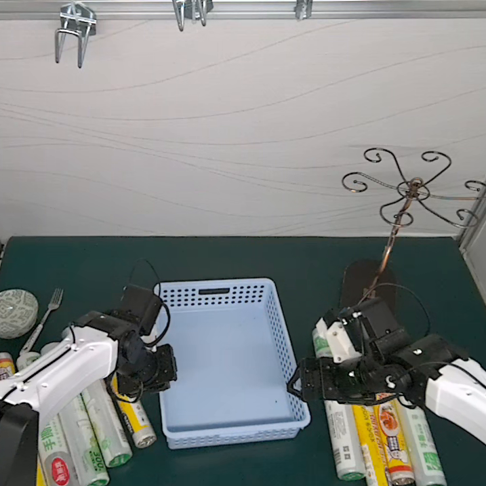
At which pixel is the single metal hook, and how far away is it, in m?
(303, 8), 0.794 m
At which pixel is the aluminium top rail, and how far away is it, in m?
(203, 4), 0.755 m
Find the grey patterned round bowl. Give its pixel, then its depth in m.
(5, 314), 1.064 m
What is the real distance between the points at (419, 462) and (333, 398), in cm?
25.2
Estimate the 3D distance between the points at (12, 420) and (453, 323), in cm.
95.2
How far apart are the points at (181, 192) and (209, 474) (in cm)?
62.3
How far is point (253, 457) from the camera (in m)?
0.902
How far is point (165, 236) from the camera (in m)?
1.251
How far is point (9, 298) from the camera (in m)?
1.064
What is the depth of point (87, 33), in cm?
79.9
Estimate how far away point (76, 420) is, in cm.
89.0
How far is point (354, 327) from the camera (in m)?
0.673
